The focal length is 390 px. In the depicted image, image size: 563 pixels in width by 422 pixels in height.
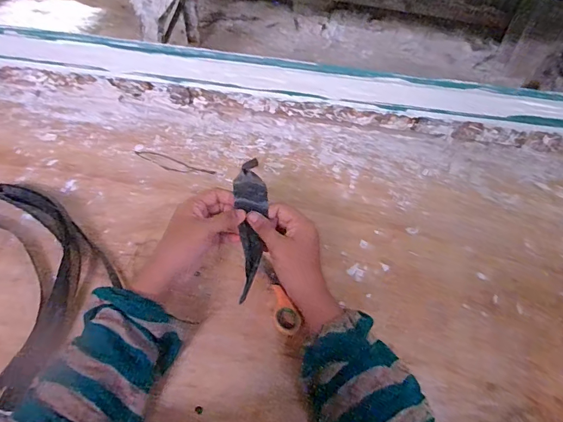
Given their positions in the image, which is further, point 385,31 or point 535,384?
point 385,31

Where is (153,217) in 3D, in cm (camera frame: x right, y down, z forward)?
(-17.7, 0.9, 54.5)

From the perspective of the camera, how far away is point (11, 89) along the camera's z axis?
0.67 m

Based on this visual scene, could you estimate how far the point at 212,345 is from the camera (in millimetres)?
456

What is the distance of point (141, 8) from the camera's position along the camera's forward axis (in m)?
1.45

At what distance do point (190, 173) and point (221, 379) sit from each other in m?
0.30

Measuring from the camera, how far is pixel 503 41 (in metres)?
2.22

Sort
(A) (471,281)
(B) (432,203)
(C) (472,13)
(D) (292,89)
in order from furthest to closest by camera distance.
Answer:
(C) (472,13) → (D) (292,89) → (B) (432,203) → (A) (471,281)

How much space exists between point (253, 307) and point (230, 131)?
299mm

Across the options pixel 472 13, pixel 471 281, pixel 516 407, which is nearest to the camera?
pixel 516 407

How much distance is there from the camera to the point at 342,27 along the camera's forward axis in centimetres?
238.5

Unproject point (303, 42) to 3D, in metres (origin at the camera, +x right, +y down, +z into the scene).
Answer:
(0.131, -1.016, 2.363)

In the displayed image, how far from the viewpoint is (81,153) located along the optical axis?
0.60m

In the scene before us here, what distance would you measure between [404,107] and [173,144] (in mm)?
380

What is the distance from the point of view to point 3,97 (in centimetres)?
66.2

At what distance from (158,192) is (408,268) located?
0.37 metres

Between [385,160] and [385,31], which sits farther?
[385,31]

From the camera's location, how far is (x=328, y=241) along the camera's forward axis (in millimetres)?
540

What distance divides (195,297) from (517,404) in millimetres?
388

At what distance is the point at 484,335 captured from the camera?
49.4 cm

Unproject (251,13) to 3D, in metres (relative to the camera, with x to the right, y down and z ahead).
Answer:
(-0.191, -1.264, 2.510)

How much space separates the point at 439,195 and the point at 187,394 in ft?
1.49

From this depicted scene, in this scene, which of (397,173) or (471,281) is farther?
(397,173)
